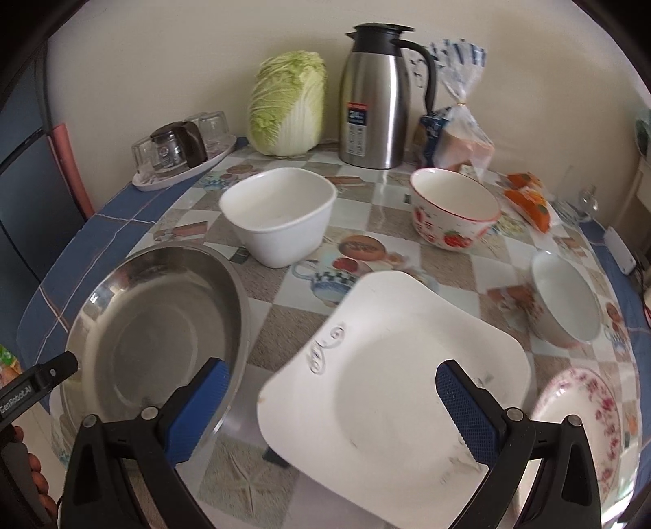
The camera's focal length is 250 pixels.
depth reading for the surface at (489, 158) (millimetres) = 320
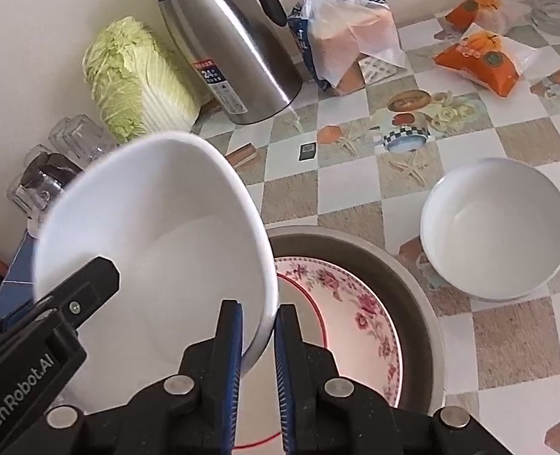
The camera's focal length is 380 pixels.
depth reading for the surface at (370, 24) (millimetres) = 376
